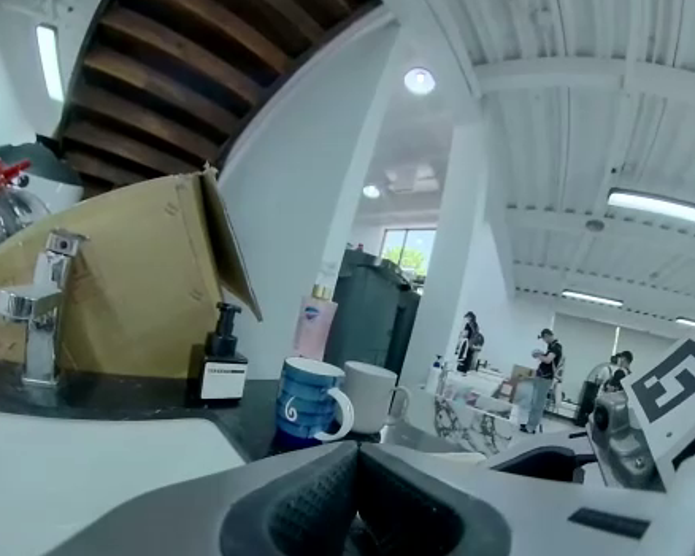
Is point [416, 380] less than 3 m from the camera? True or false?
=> True.
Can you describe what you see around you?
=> I'm looking over a dark counter beside a white basin, with a chrome faucet, a cardboard box, a black pump bottle, a pink bottle and two mugs close together. Behind them is a bright white room with large dark green containers, and a few people are standing at the far right. Dark wooden stairs rise overhead at the upper left.
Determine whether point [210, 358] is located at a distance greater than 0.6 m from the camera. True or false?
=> False.
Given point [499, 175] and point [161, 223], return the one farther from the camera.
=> Point [499, 175].
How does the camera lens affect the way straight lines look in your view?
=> They look curved, like through a fisheye lens.
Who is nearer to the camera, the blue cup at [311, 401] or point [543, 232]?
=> The blue cup at [311, 401].
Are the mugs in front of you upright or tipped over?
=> Both mugs are standing upright.
